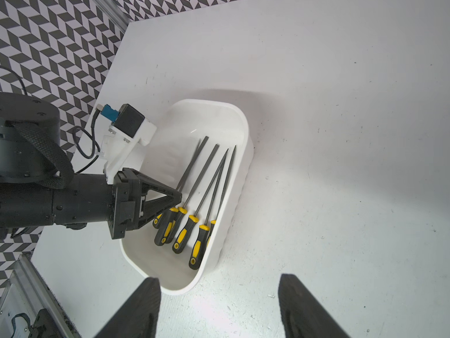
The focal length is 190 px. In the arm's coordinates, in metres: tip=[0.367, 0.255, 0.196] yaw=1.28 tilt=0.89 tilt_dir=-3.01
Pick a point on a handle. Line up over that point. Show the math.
Handle: pixel (181, 240)
Where the gripper would land: (270, 257)
Gap right in the image ≈ -0.127 m
Gap up in the image ≈ 0.018 m
Image right, in the arm's axes = (cos(yaw), sin(yaw)) = (cos(1.28), sin(1.28)) = (0.287, 0.958)
Image up, in the arm's axes = (-sin(yaw), cos(yaw)) = (-0.958, 0.287)
Move = gap right × image right + gap up × image up = -0.127 × (0.287, 0.958) + 0.018 × (-0.958, 0.287) = (-0.054, -0.116) m
Goal = tip + move = (0.367, 0.255) + (-0.054, -0.116) = (0.313, 0.139) m
Distance to move = √((-0.054)² + (-0.116)²) = 0.128 m
Lined up to begin with (within 0.02 m)? 0.128 ≥ 0.02, so no
